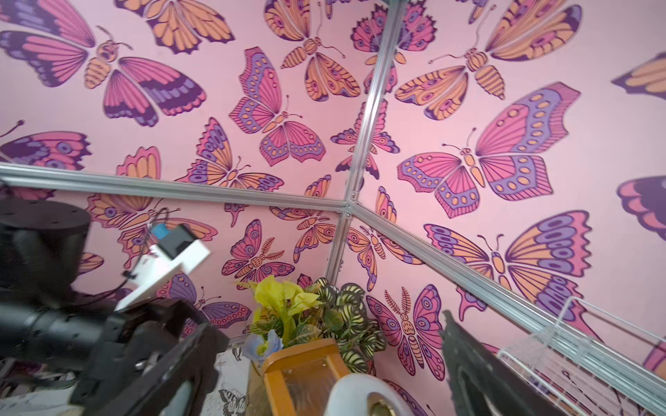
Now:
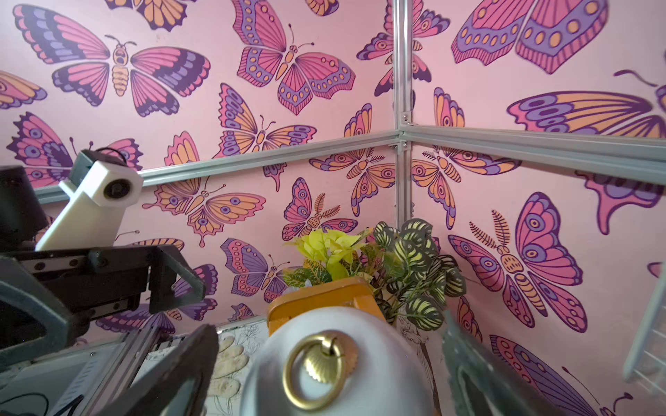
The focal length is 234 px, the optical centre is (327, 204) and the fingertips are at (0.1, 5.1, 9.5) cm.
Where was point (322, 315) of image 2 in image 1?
[363, 380]
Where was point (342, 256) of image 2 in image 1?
[301, 310]
